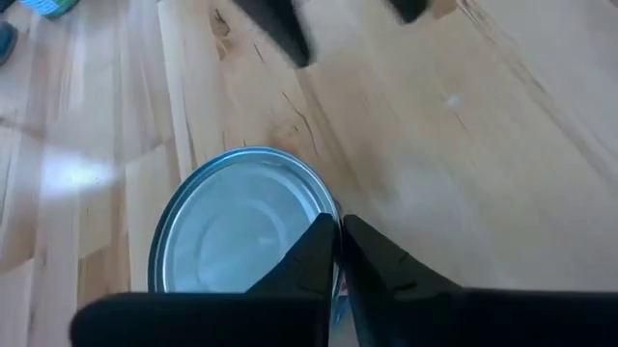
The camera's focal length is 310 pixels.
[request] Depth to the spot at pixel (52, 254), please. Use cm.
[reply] roughly 19 cm
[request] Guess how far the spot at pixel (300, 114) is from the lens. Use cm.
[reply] roughly 15 cm
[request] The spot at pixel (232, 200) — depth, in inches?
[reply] roughly 5 in
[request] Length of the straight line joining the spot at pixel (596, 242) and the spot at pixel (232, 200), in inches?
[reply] roughly 5 in
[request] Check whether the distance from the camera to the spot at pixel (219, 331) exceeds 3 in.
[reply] no
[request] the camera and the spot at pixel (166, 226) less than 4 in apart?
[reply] no
